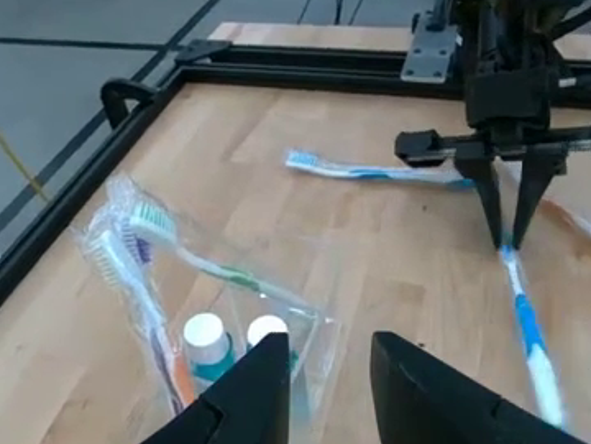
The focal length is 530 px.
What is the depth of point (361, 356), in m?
0.387
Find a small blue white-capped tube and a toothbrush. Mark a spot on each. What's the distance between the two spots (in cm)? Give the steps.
Small blue white-capped tube: at (209, 341), depth ≈ 29.0 cm
Toothbrush: at (540, 367), depth ≈ 35.4 cm
Gap in the image plane ≈ 21.6 cm
Depth gap = 35.4 - 29.0 = 6.4 cm
Distance = √(gap in the image plane² + depth gap²) = √(21.6² + 6.4²) = 22.5 cm
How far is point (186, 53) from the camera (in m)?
0.708
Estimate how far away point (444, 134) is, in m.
0.560
